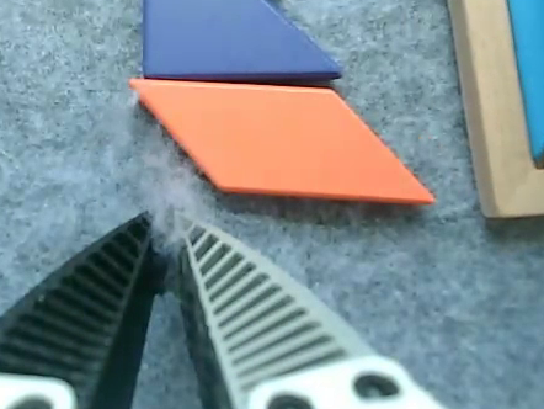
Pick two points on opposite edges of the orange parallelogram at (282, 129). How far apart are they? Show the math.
True size ≈ 2.5 cm
Opposite edges: (278, 194), (285, 86)
Size in the image = √((285 - 278)² + (194 - 86)²) = 108 px
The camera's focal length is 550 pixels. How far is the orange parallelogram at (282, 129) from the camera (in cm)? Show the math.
Depth = focal length · true size / size in the image = 550 · 2.5 / 108 = 12.7 cm
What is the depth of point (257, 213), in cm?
13.3
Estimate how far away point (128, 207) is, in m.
0.14
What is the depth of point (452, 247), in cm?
13.0
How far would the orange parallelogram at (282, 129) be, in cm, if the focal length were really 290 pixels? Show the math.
Depth = focal length · true size / size in the image = 290 · 2.5 / 108 = 6.7 cm
